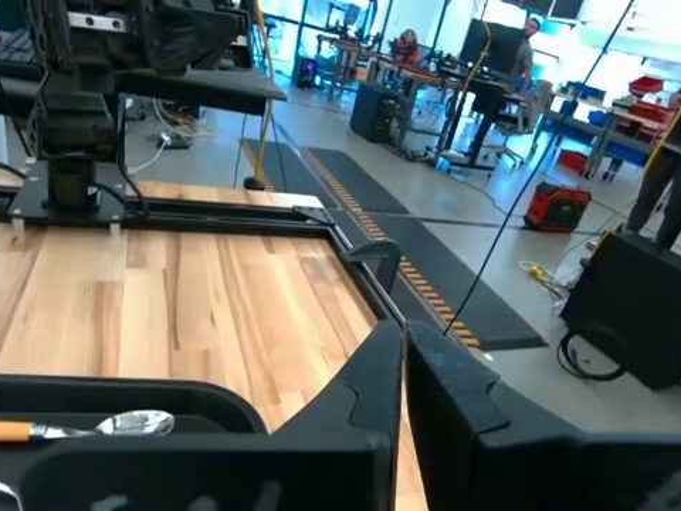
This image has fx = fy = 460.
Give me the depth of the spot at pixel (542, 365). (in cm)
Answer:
About 206.7 centimetres from the camera.
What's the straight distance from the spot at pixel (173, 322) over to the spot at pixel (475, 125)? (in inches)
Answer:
My estimate is 190.7 inches.
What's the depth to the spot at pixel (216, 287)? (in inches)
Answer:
Roughly 22.7 inches from the viewpoint.
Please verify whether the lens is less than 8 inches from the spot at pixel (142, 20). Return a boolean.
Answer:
false
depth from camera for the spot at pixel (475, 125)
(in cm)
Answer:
482.9 centimetres or so.
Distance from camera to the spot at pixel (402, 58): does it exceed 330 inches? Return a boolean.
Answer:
false
